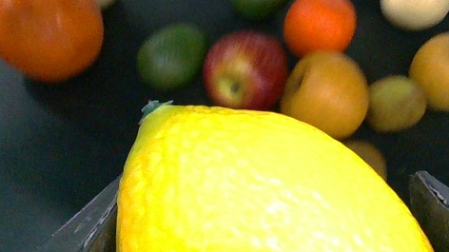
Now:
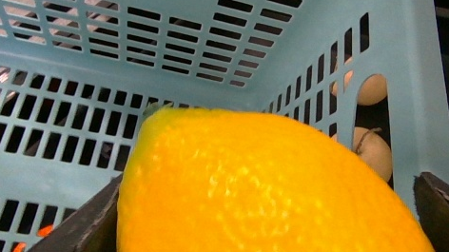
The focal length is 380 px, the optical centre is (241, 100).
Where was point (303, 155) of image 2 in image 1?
moved
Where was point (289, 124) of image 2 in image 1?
moved
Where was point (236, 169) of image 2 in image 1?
moved
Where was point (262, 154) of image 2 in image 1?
moved
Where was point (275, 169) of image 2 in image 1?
moved
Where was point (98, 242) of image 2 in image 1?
on the gripper
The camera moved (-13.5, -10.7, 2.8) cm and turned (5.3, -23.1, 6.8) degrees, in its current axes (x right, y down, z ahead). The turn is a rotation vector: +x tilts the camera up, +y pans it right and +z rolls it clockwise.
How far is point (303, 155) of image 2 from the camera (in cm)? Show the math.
In image 1: it moved, so can't triangulate
Depth ~ 7.6 cm
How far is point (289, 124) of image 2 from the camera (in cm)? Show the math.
In image 1: it moved, so can't triangulate
Depth ~ 8.4 cm
